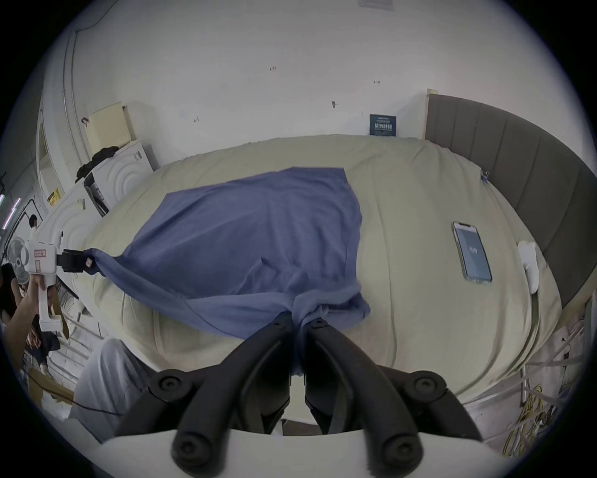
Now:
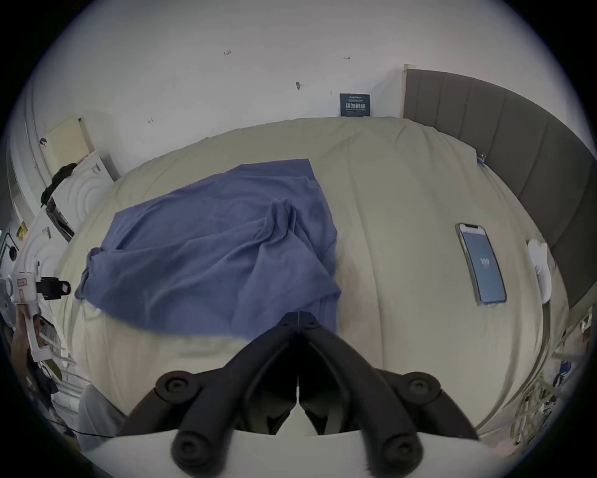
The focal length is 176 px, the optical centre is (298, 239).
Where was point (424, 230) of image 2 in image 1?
[425, 222]
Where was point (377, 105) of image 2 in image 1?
[402, 127]
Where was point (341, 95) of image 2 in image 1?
[371, 116]
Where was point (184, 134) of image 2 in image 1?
[228, 137]
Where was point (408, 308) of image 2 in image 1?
[409, 266]
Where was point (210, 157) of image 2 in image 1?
[258, 159]
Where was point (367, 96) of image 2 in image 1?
[394, 118]
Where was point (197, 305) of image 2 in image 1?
[262, 252]
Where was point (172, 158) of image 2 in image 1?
[218, 156]
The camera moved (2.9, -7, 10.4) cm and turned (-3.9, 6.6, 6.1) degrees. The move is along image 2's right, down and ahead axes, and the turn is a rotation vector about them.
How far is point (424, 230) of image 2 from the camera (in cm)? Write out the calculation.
Match in image 1: (425, 222)
Lens distortion: too large to triangulate
Depth ≈ 22.5 cm
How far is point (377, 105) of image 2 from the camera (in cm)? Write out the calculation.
Match in image 1: (402, 127)
Lens distortion: too large to triangulate
Depth ≈ 77.1 cm
